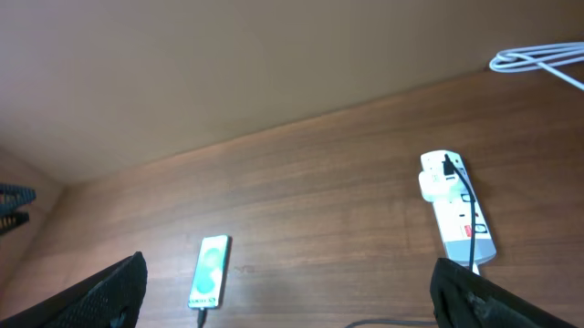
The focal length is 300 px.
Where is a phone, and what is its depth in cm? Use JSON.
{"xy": [205, 299], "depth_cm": 56.6}
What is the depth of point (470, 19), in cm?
56.5
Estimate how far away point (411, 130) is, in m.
0.623
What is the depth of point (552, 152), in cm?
48.9
